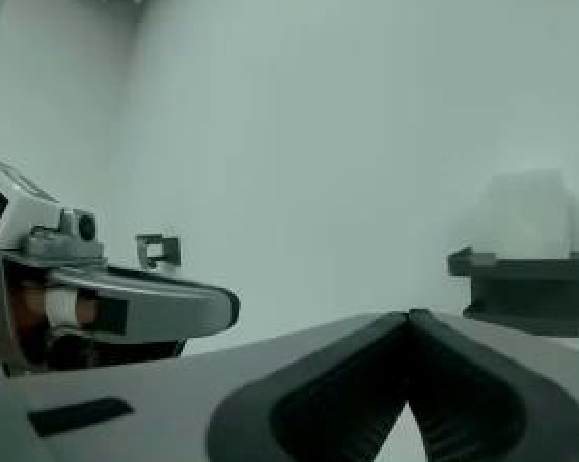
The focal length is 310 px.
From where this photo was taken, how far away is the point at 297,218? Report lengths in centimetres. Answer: 64.5 centimetres
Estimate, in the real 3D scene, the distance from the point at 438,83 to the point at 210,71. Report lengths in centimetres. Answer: 79.9 centimetres
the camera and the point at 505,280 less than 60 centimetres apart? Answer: Yes
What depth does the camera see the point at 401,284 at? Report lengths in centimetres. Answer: 47.3 centimetres
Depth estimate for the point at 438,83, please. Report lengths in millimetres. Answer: 392 millimetres
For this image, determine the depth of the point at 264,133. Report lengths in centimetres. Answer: 72.4 centimetres
